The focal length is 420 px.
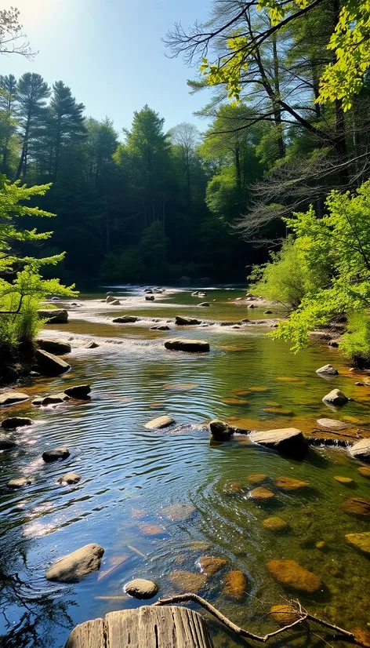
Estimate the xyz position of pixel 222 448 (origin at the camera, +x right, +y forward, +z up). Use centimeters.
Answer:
(43, 485, -144)

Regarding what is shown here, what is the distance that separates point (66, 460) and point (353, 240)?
177 inches

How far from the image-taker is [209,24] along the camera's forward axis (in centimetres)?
1300

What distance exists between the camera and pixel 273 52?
1867 centimetres

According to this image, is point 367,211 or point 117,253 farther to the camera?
point 117,253

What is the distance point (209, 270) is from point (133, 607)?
44.7 m

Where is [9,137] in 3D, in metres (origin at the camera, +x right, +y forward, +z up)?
(-18.63, 44.44, 19.80)

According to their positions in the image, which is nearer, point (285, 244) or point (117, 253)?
point (285, 244)

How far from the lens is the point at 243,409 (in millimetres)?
6113

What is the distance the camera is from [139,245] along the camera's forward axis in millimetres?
47031

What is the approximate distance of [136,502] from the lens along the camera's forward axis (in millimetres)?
3670

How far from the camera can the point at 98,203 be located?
48.4 m

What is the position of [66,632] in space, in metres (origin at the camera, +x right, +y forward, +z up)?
(-0.66, 2.32, -1.71)

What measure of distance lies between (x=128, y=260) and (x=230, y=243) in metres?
11.3

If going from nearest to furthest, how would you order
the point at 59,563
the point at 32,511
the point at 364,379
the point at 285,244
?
the point at 59,563 < the point at 32,511 < the point at 364,379 < the point at 285,244

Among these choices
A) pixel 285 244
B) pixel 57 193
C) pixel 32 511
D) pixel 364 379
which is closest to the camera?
pixel 32 511

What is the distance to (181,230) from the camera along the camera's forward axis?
50.5 meters

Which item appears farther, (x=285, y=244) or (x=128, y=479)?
(x=285, y=244)

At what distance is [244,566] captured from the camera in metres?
2.86

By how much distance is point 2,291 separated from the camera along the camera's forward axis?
751 centimetres

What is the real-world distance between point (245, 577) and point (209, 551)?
13.9 inches

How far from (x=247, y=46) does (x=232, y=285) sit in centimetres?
3397

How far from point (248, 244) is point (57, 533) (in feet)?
141
